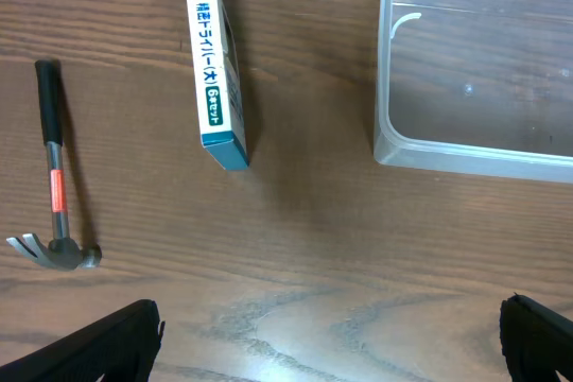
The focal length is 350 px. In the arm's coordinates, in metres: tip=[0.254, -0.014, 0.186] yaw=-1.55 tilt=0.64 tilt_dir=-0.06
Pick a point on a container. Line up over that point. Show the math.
Container: at (523, 90)
Where the gripper would land: (316, 274)
Gap right in the image ≈ 0.194 m
Gap up in the image ≈ 0.171 m
Image right, in the arm's axes = (cos(yaw), sin(yaw)) = (cos(-1.55), sin(-1.55)) = (0.021, -1.000)
Image up, in the arm's axes = (-sin(yaw), cos(yaw)) = (1.000, 0.021)
Move = gap right × image right + gap up × image up = 0.194 × (0.021, -1.000) + 0.171 × (1.000, 0.021) = (0.175, -0.190) m
Target = tip + move = (0.254, -0.014) + (0.175, -0.190) = (0.429, -0.204) m
Length of the move = √(0.175² + (-0.190)²) = 0.258 m
Already lined up (within 0.02 m)? 0.258 ≥ 0.02, so no
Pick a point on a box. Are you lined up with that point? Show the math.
Box: at (214, 54)
Where the gripper would land: (316, 274)
Gap right in the image ≈ -0.073 m
Gap up in the image ≈ 0.150 m
Image right, in the arm's axes = (cos(yaw), sin(yaw)) = (cos(-1.55), sin(-1.55)) = (0.021, -1.000)
Image up, in the arm's axes = (-sin(yaw), cos(yaw)) = (1.000, 0.021)
Move = gap right × image right + gap up × image up = -0.073 × (0.021, -1.000) + 0.150 × (1.000, 0.021) = (0.148, 0.076) m
Target = tip + move = (0.254, -0.014) + (0.148, 0.076) = (0.402, 0.062) m
Length of the move = √(0.148² + 0.076²) = 0.166 m
Lined up (within 0.02 m)? 0.166 ≥ 0.02, so no
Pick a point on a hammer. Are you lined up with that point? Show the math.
Hammer: at (64, 258)
Where the gripper would land: (316, 274)
Gap right in the image ≈ -0.184 m
Gap up in the image ≈ 0.011 m
Image right, in the arm's axes = (cos(yaw), sin(yaw)) = (cos(-1.55), sin(-1.55)) = (0.021, -1.000)
Image up, in the arm's axes = (-sin(yaw), cos(yaw)) = (1.000, 0.021)
Move = gap right × image right + gap up × image up = -0.184 × (0.021, -1.000) + 0.011 × (1.000, 0.021) = (0.007, 0.184) m
Target = tip + move = (0.254, -0.014) + (0.007, 0.184) = (0.261, 0.170) m
Length of the move = √(0.007² + 0.184²) = 0.184 m
Lined up (within 0.02 m)? 0.184 ≥ 0.02, so no
